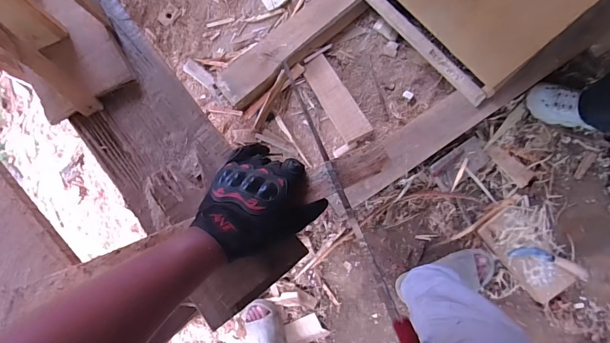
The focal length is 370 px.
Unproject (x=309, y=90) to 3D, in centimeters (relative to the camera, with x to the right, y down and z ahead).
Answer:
(1.6, -26.6, 119.8)

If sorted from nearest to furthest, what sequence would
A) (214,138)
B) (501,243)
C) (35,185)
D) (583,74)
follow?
1. (214,138)
2. (501,243)
3. (583,74)
4. (35,185)

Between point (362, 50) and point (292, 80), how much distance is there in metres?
0.26

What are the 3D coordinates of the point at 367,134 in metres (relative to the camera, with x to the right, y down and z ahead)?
(0.192, -0.113, 1.127)

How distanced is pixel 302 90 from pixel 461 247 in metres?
0.70

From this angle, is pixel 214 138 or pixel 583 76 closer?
pixel 214 138

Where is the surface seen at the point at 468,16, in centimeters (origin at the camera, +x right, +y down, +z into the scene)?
(41.7, -39.5, 93.8)

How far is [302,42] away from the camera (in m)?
1.16

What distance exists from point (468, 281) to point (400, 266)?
7.72 inches

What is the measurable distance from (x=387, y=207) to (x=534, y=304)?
1.662ft

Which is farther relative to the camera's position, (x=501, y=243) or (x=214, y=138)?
(x=501, y=243)

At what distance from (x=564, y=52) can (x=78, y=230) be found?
1877 millimetres

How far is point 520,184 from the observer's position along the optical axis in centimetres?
114.3

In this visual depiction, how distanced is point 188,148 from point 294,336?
97.6 cm

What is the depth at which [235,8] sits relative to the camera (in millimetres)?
1267

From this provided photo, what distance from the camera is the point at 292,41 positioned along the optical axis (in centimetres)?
116.5

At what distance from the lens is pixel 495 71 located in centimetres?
102.3

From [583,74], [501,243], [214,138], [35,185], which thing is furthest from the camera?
[35,185]

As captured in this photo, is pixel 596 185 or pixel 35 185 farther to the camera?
pixel 35 185

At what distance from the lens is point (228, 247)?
38.9 centimetres

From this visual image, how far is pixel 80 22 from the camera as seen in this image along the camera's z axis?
51.5 centimetres

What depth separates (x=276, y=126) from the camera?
3.924 ft

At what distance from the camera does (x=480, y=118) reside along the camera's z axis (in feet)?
3.73
